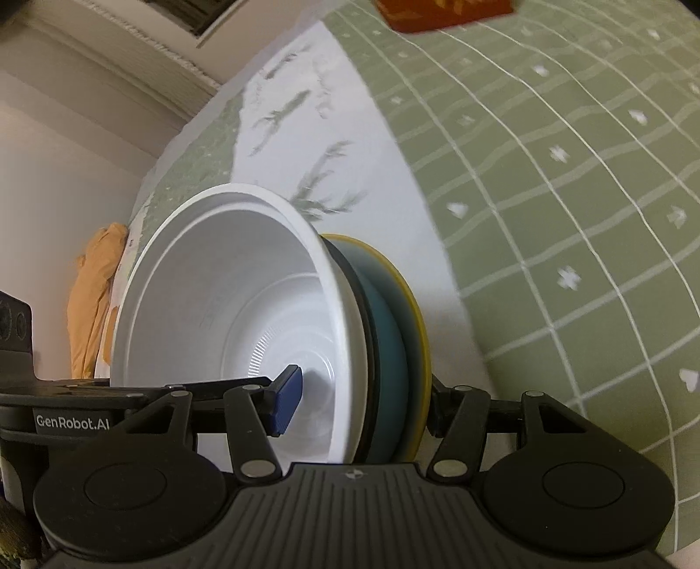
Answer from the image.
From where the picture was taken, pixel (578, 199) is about 18 centimetres away.
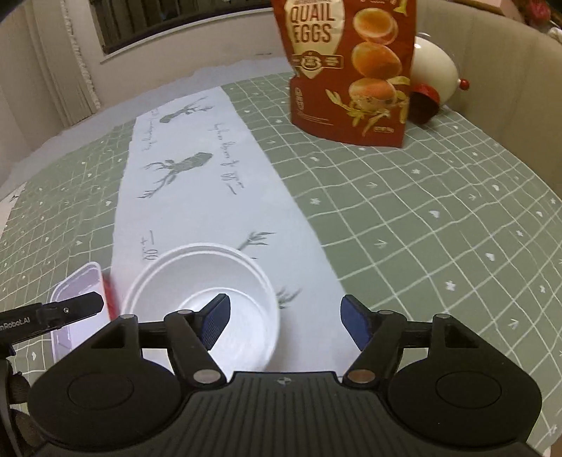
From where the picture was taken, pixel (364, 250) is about 30 centimetres away.
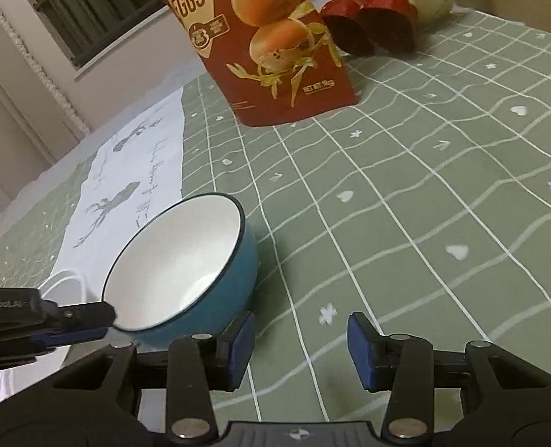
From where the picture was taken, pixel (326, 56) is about 40 centimetres away.
